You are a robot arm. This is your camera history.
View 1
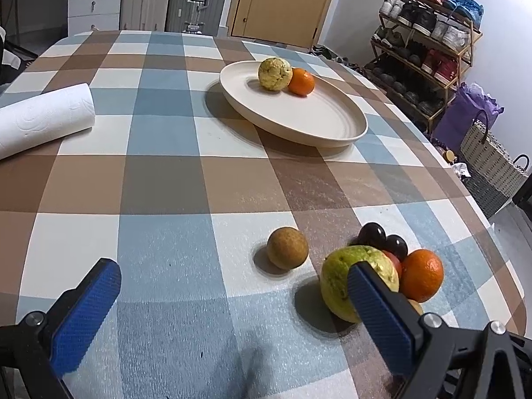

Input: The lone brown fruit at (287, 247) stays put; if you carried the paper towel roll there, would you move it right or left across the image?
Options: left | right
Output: right
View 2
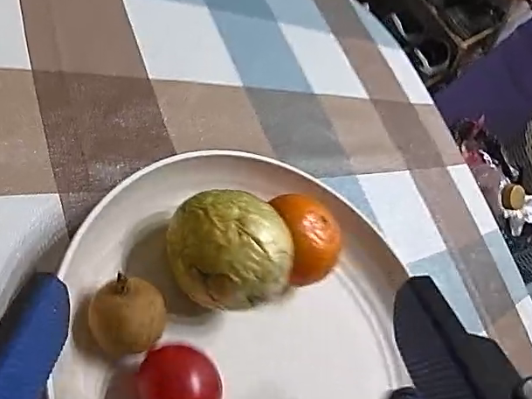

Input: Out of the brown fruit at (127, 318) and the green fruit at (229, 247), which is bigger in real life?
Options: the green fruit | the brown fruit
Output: the green fruit
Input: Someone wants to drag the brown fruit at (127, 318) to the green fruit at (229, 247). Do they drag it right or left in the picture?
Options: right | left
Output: right
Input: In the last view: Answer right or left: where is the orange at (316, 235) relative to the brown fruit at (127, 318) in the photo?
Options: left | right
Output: right
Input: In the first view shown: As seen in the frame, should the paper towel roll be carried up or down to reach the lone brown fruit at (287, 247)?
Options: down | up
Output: down
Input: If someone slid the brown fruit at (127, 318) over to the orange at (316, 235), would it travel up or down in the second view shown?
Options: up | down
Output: up
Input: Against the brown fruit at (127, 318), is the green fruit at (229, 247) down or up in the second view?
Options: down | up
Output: up
